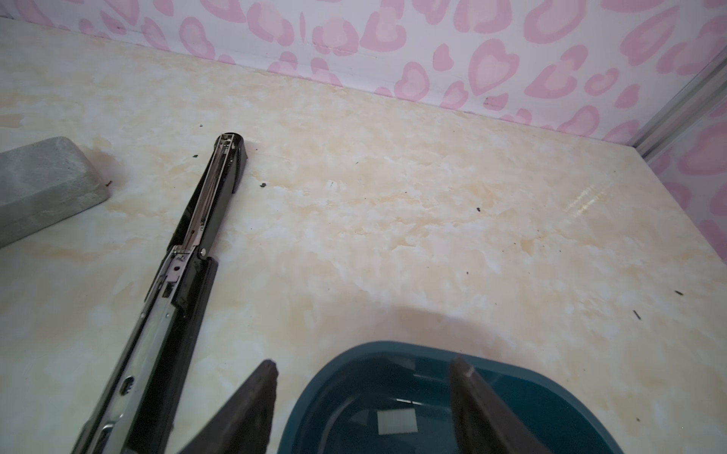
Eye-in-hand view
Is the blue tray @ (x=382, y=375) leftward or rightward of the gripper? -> Right.
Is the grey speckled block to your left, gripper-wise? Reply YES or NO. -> YES.
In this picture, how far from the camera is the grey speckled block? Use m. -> Approx. 0.215 m.
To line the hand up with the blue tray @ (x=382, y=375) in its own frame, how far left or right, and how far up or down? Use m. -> 0.014 m right; 0.059 m down.
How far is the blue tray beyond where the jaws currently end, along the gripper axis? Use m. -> Approx. 0.039 m.
